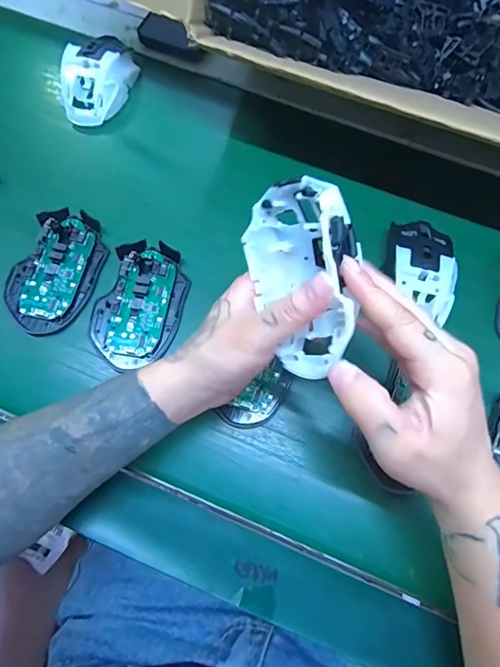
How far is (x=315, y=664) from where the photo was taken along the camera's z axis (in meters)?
0.40

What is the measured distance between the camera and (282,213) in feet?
0.85

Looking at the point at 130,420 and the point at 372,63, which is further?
the point at 372,63

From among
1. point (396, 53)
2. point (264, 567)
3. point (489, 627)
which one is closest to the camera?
point (489, 627)

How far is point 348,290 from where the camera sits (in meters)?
0.23

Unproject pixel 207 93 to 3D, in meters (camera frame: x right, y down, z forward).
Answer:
(-0.050, -0.284, 0.488)

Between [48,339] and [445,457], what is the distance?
326 mm

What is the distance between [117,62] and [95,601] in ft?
1.83

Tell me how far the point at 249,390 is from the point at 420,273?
0.577 feet

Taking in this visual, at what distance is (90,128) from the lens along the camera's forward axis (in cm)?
44.3

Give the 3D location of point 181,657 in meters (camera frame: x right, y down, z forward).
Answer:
(-0.060, 0.287, 0.380)

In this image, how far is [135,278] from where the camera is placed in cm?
37.6

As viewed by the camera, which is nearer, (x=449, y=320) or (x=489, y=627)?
(x=489, y=627)

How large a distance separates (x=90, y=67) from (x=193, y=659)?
1.878 feet

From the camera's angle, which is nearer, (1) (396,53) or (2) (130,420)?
(2) (130,420)

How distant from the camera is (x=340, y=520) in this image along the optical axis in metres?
0.33

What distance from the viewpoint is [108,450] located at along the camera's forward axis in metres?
0.28

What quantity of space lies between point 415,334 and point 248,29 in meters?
0.29

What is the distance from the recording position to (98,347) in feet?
1.20

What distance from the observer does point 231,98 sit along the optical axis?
491 millimetres

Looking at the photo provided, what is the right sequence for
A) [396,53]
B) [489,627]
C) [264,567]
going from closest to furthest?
[489,627]
[264,567]
[396,53]

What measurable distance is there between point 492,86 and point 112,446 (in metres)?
0.46

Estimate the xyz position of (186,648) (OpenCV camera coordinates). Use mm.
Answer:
(-57, 285, 387)
